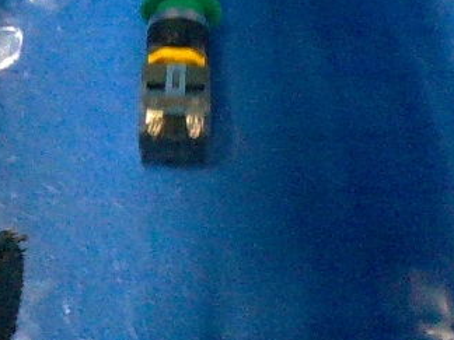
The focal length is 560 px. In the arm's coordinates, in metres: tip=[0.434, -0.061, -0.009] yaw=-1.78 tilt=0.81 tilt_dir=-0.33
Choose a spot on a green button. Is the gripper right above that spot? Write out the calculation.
Green button: pixel (177, 73)
Where the gripper would land: (189, 270)
Offset right in the image ~ -0.008 m
Offset up in the image ~ 0.082 m
Image right, in the arm's axes = (cos(yaw), sin(yaw)) = (cos(-1.78), sin(-1.78)) = (-0.208, -0.978)
Image up, in the arm's axes = (-sin(yaw), cos(yaw)) = (0.978, -0.208)
Move = offset right * image right + offset up * image up = -0.008 * (-0.208, -0.978) + 0.082 * (0.978, -0.208) = (0.082, -0.009) m
New position = tip + move = (0.434, -0.061) + (0.082, -0.009) = (0.516, -0.070) m
Length of the move = sqrt(0.082**2 + (-0.009)**2) = 0.082 m
Lined up (within 0.02 m)? 0.082 >= 0.02, so no
